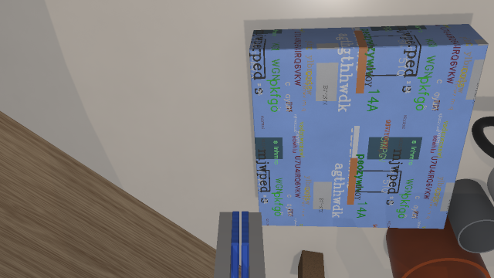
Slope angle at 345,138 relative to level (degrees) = 0
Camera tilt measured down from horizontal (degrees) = 57
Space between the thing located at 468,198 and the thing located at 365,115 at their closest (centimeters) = 0.9
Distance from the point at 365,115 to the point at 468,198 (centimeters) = 16.8
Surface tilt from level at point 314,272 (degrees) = 90
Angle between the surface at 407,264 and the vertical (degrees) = 0
